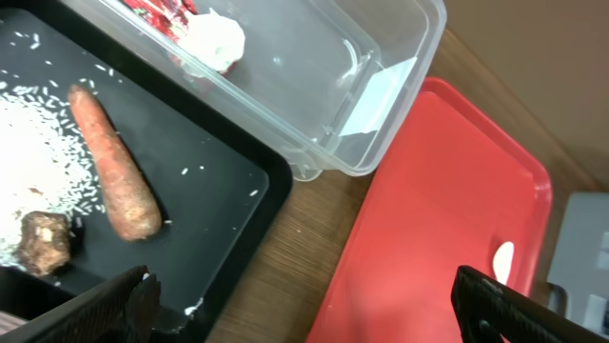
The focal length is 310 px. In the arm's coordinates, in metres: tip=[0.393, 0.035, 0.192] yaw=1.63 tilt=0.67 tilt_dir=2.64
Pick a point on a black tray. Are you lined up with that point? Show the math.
Black tray: at (176, 133)
Where the gripper would land if lowered straight down: (215, 228)
Gap right in the picture ≈ -0.037 m
Gap up in the picture ≈ 0.084 m
Picture right, in the arm's axes = (cos(yaw), sin(yaw)) = (cos(1.63), sin(1.63)) = (-0.059, 0.998)
Picture up, in the arm's axes = (-sin(yaw), cos(yaw)) = (-0.998, -0.059)
Move = gap right · picture right + gap up · picture up = -0.037 · (-0.059, 0.998) + 0.084 · (-0.998, -0.059) = (-0.082, -0.042) m
Goal = tip + move = (0.393, 0.035) + (-0.082, -0.042) = (0.311, -0.007) m
Distance to move = √((-0.082)² + (-0.042)²) = 0.092 m
Lined up (within 0.02 m)? 0.092 ≥ 0.02, so no
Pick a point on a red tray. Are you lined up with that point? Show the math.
Red tray: at (460, 195)
Where the gripper would land if lowered straight down: (215, 228)
Gap right in the picture ≈ 0.311 m
Gap up in the picture ≈ 0.037 m
Picture right, in the arm's axes = (cos(yaw), sin(yaw)) = (cos(1.63), sin(1.63)) = (-0.059, 0.998)
Picture up, in the arm's axes = (-sin(yaw), cos(yaw)) = (-0.998, -0.059)
Move = gap right · picture right + gap up · picture up = 0.311 · (-0.059, 0.998) + 0.037 · (-0.998, -0.059) = (-0.055, 0.308) m
Goal = tip + move = (0.393, 0.035) + (-0.055, 0.308) = (0.338, 0.343) m
Distance to move = √((-0.055)² + 0.308²) = 0.313 m
Lined up (within 0.02 m)? 0.313 ≥ 0.02, so no
